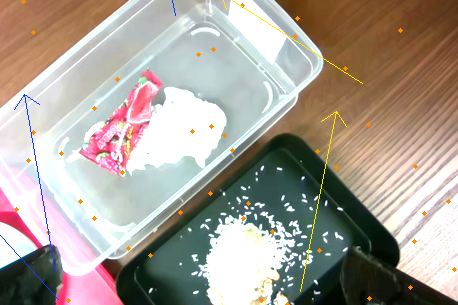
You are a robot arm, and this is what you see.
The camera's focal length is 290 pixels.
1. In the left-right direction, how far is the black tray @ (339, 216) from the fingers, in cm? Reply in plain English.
The side offset from the fingertips to the black tray @ (339, 216) works out to 16.5 cm right.
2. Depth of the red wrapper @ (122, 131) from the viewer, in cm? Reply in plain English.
The range from the camera to the red wrapper @ (122, 131) is 34.6 cm.
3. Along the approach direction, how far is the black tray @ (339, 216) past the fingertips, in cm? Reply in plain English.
Along where the gripper points, the separation between its tips and the black tray @ (339, 216) is 21.7 cm.
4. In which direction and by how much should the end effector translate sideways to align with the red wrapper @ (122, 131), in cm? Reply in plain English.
The side-to-side move that centers the gripper on the red wrapper @ (122, 131) is 9.5 cm left.
